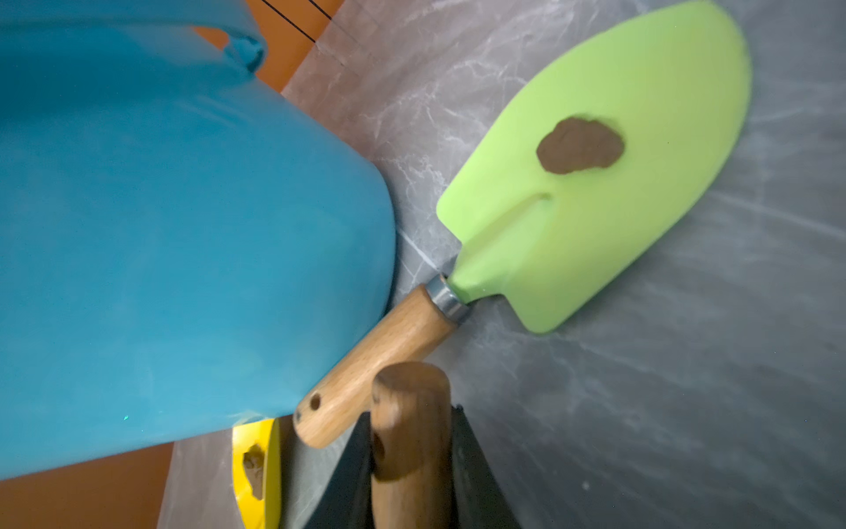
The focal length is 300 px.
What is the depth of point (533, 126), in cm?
11.4
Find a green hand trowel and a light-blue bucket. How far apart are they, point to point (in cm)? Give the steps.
Green hand trowel: at (551, 232), depth ≈ 10.0 cm
Light-blue bucket: at (198, 223), depth ≈ 8.7 cm
Offset across the image ≈ 11.0 cm
Depth offset = 10.0 - 8.7 = 1.3 cm
Total distance = √(offset across the image² + depth offset²) = √(11.0² + 1.3²) = 11.1 cm
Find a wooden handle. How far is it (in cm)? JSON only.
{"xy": [415, 327], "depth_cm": 11.1}
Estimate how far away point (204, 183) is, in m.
0.089
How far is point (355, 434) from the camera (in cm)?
8.1
